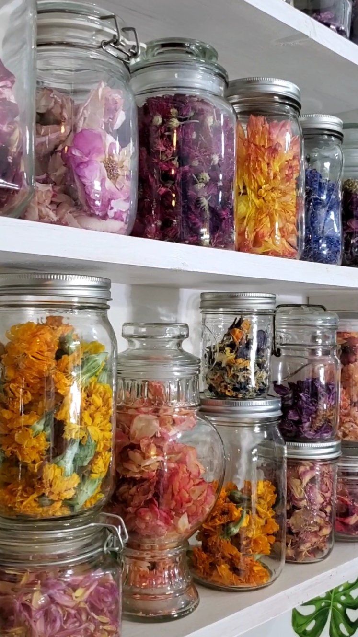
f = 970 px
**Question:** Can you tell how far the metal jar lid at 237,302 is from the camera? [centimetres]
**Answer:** About 90.5 cm.

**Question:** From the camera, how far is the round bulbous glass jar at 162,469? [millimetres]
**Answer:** 809 mm.

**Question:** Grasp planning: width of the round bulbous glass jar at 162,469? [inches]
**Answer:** I'd say 3.6 in.

